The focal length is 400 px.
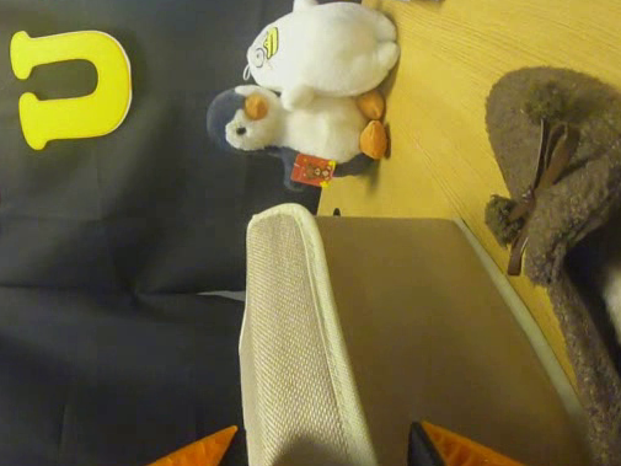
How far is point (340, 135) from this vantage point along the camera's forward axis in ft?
1.583

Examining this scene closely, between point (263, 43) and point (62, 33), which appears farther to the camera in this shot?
point (62, 33)

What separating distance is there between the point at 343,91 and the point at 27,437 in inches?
40.85

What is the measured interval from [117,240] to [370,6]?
2.913 ft

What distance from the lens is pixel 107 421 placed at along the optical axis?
753 mm

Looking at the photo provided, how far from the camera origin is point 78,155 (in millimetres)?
844

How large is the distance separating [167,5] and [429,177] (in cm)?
66.3

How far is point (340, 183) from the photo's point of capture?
0.714 meters

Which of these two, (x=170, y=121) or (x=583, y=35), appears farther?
(x=170, y=121)

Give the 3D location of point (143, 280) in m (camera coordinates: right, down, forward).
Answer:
(-0.495, 0.152, 1.113)

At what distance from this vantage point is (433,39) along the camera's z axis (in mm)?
359

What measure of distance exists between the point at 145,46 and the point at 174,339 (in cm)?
81.4

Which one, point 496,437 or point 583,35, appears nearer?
point 496,437

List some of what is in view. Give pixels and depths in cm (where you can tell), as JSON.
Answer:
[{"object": "storage box lid", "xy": [295, 368]}, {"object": "wooden table", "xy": [510, 23], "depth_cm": 24.2}, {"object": "brown fuzzy shoe", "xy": [584, 171]}]

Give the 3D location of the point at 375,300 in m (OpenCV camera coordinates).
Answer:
(0.034, 0.040, 0.205)

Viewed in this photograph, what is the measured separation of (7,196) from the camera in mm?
873

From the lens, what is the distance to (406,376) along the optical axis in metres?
0.169

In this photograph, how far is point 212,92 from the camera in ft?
2.608
